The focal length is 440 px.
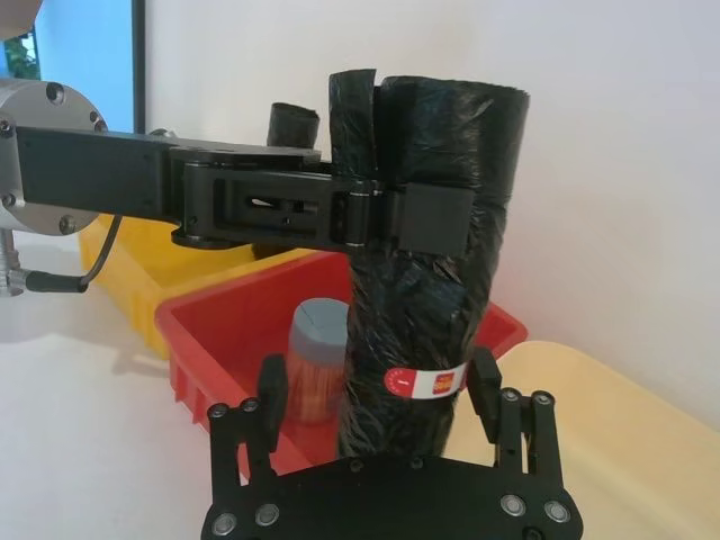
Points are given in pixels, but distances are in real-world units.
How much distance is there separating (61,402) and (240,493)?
258 mm

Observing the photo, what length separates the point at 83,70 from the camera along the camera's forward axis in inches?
41.49

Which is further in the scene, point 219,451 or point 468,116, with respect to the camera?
point 219,451

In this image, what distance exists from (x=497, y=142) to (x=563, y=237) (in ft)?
1.06

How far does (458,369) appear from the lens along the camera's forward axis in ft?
0.47

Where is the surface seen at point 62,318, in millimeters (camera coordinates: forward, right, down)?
(347, -238, 39)

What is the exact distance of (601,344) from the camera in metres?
0.40

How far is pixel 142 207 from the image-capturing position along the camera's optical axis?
137 mm

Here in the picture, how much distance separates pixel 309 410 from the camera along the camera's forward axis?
0.31 m

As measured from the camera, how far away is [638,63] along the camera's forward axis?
325mm

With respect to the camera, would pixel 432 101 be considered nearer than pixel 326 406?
Yes

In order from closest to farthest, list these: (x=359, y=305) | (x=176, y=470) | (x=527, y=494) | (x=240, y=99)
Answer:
1. (x=527, y=494)
2. (x=359, y=305)
3. (x=176, y=470)
4. (x=240, y=99)

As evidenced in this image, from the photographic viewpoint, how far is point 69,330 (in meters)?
0.34

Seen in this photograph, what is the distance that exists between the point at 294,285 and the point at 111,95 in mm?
845

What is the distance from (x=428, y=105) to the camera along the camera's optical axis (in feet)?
0.34

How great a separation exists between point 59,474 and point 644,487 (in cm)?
40.3

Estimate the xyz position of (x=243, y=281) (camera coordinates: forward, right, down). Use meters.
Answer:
(0.330, -0.088, 0.009)

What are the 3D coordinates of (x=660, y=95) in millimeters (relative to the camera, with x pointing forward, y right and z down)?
(321, 219, -128)

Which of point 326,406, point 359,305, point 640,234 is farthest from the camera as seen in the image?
point 640,234

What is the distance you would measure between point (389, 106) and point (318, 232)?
0.04 m

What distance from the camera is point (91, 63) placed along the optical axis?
1.00 meters

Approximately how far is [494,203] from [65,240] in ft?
1.47

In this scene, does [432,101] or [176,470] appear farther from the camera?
[176,470]
